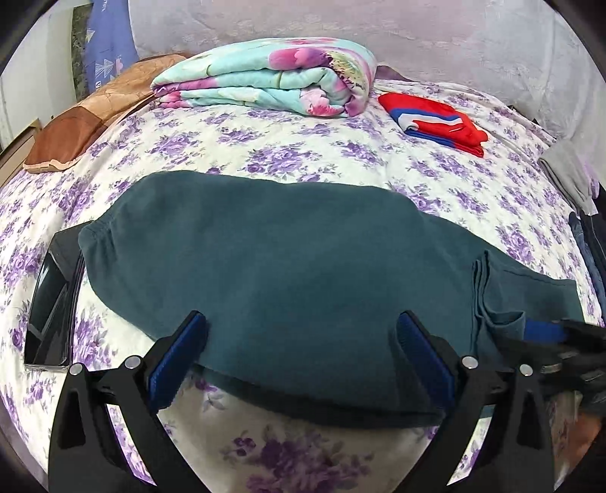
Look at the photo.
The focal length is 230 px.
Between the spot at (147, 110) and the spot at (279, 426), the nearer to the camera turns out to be the spot at (279, 426).
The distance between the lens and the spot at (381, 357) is 11.1 cm.
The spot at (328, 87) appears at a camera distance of 29.8 cm.
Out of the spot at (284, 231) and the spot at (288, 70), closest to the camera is the spot at (284, 231).
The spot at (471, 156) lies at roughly 34.6 cm from the camera.
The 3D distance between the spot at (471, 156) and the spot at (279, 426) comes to 51.4 cm.
